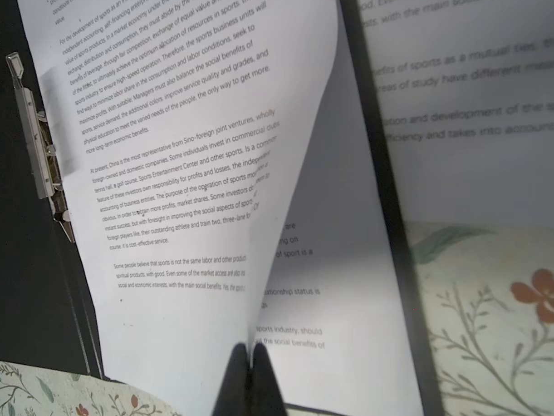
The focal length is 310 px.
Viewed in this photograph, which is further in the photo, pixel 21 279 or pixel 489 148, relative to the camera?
pixel 21 279

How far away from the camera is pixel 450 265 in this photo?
13.0cm

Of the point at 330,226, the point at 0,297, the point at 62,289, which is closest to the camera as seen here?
the point at 330,226

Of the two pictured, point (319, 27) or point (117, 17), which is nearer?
point (319, 27)

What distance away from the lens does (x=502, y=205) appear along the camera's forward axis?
119 millimetres

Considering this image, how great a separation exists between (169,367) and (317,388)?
0.105 meters

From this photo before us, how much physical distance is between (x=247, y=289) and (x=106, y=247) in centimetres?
11.3

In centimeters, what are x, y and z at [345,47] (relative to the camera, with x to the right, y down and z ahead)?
(2.8, -6.3, 12.7)

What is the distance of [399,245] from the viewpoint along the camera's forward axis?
0.136 metres

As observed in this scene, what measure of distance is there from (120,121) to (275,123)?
10.7 cm

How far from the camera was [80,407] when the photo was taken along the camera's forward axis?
0.882ft

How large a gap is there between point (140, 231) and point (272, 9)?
0.147 m

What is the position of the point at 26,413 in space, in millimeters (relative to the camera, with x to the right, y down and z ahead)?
(-269, 205, 319)

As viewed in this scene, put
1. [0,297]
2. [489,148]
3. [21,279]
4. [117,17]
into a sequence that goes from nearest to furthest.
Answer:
1. [489,148]
2. [117,17]
3. [21,279]
4. [0,297]

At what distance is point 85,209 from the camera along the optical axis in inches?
8.38

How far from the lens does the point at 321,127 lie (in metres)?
0.138

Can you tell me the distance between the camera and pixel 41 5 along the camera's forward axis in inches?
7.59

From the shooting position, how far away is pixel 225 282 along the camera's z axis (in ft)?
0.582

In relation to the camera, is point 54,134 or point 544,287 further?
point 54,134

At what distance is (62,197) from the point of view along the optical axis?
0.729 ft

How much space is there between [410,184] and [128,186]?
16.5 cm

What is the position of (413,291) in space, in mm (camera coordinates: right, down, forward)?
(57, 33, 138)

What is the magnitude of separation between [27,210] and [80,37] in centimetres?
15.0
